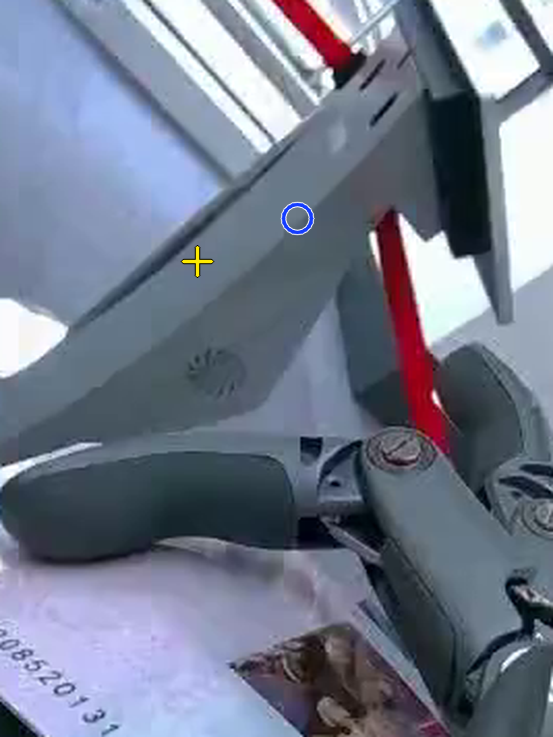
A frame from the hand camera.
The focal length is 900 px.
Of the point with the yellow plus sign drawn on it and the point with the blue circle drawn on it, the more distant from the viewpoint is the point with the yellow plus sign drawn on it.
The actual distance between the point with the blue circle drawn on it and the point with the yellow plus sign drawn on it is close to 24 centimeters.
